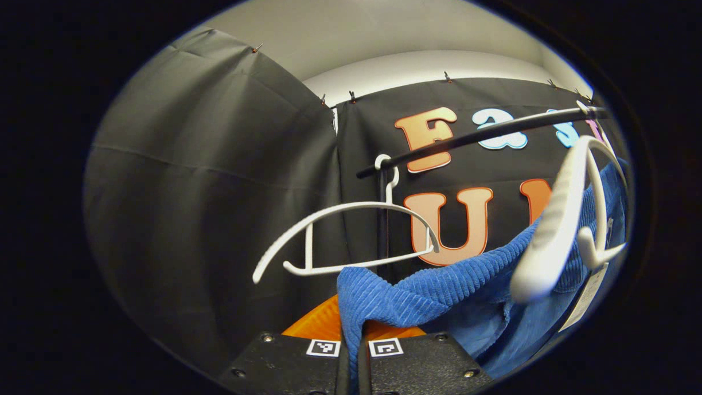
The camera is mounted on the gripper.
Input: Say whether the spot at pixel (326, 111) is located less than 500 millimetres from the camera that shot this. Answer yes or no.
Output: no
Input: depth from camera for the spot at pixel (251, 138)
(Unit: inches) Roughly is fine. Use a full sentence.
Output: Looking through the camera, the spot at pixel (251, 138) is about 18 inches away.
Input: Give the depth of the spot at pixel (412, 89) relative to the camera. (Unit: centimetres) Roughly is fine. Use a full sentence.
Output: Relative to the camera, the spot at pixel (412, 89) sits at a depth of 73 centimetres.
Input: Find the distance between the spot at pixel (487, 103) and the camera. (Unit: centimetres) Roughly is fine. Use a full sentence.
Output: Seen from the camera, the spot at pixel (487, 103) lies at a depth of 53 centimetres.
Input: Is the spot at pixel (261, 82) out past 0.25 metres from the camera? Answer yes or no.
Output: yes
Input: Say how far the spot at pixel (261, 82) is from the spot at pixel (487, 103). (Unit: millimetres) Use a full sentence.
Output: Taking depth into account, the spot at pixel (261, 82) and the spot at pixel (487, 103) are 913 millimetres apart.
